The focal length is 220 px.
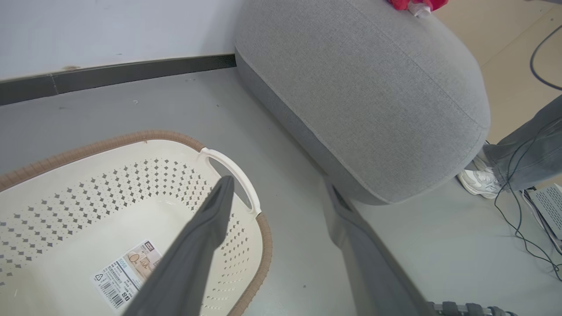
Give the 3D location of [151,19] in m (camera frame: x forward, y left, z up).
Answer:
(0.403, 0.244, 0.255)

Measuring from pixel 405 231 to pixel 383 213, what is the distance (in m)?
0.082

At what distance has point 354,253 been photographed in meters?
0.067

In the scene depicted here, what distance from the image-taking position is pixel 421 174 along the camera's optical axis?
376mm

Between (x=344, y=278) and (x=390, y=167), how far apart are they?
9.36 inches

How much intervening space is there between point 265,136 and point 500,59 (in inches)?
72.66

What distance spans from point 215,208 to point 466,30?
2101 mm

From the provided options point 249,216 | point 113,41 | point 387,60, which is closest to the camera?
point 249,216

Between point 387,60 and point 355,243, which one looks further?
point 387,60

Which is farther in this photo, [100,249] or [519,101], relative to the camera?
[519,101]

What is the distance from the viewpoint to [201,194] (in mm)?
323

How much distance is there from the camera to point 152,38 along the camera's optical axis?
433mm

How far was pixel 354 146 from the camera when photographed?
1.398 feet

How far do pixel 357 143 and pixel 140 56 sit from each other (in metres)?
0.480

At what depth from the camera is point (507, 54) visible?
4.466 ft

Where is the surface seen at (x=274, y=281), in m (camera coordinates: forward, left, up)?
(0.371, 0.009, -0.221)

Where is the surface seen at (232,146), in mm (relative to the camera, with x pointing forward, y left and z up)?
(497, 109, 14)

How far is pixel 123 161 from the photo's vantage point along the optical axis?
10.16 inches

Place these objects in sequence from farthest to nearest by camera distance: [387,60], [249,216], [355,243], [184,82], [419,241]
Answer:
[419,241] → [184,82] → [387,60] → [249,216] → [355,243]

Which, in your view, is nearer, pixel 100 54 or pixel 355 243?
pixel 355 243

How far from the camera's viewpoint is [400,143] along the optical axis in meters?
0.370

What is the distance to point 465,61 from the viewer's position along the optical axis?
1.299 feet

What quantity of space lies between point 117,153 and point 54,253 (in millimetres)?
163
